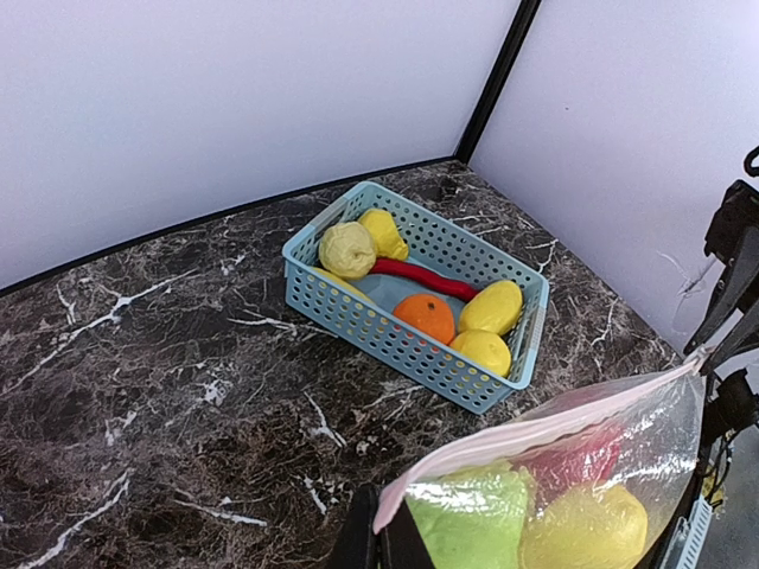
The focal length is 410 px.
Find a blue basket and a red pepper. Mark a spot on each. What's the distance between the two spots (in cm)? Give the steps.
Blue basket: at (444, 248), depth ~ 56.7 cm
Red pepper: at (457, 289), depth ~ 55.4 cm
Gap in the image plane ~ 6.0 cm
Depth gap = 56.7 - 55.4 = 1.3 cm
Straight-line distance = sqrt(gap in the image plane**2 + depth gap**2) = sqrt(6.0**2 + 1.3**2) = 6.1 cm
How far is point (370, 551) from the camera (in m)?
0.065
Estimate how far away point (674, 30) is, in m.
0.489
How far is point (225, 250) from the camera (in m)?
0.515
